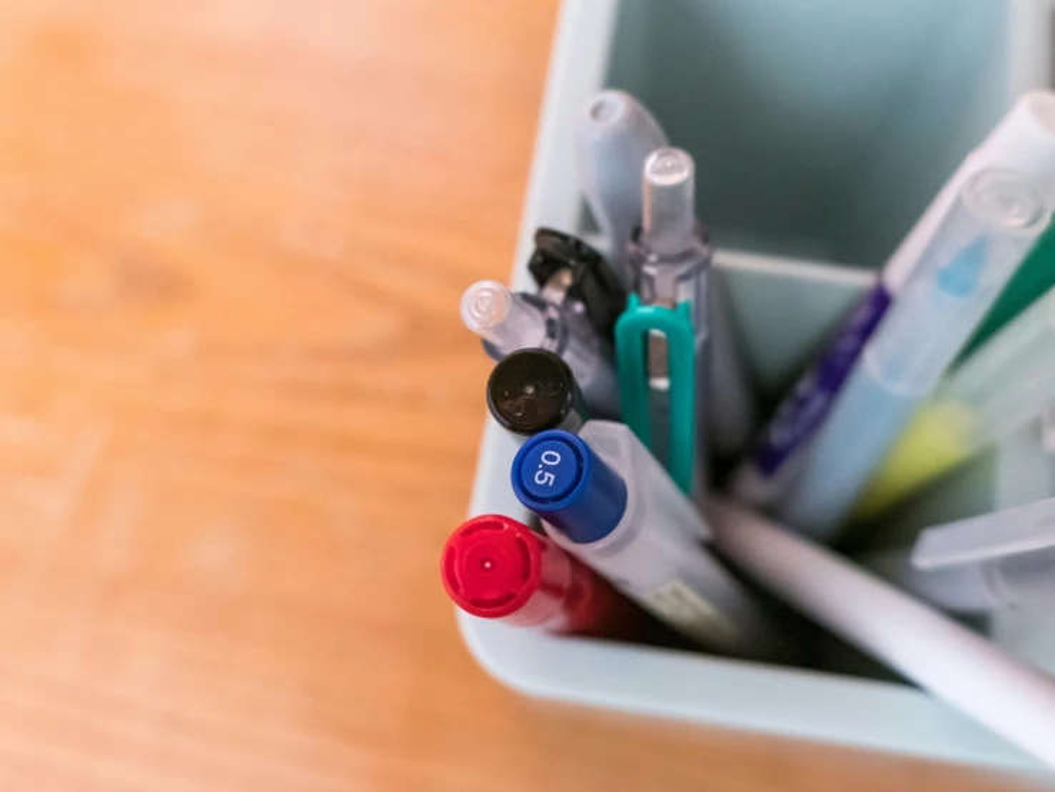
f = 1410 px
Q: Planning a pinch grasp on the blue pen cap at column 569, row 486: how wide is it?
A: About 1.0 centimetres
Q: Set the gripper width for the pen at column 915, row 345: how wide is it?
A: About 1.1 centimetres
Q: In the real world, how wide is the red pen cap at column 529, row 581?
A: About 1.1 centimetres
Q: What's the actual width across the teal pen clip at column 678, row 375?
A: About 1.1 centimetres
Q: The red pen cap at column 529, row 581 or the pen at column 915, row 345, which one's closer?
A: The red pen cap
